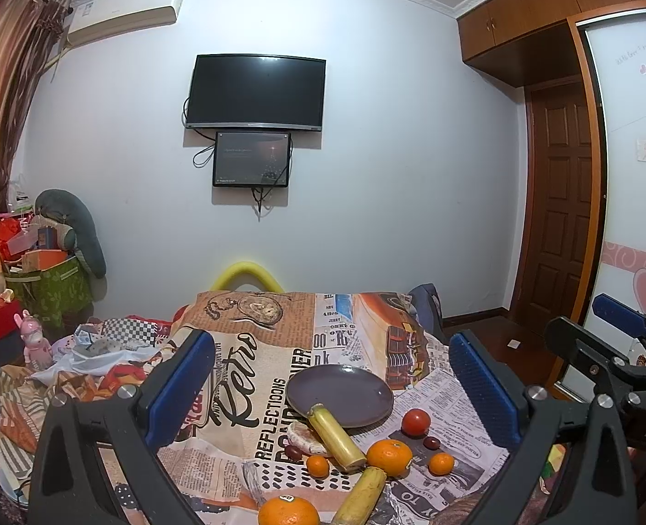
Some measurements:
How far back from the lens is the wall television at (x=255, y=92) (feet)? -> 4.1
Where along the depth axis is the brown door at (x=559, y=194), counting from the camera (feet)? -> 4.9
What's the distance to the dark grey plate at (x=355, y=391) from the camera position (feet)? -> 1.6
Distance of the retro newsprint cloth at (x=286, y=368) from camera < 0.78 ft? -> no
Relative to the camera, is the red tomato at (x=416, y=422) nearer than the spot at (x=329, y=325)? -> yes
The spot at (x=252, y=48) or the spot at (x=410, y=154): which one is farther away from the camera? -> spot at (x=410, y=154)
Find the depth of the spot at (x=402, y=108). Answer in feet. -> 5.0
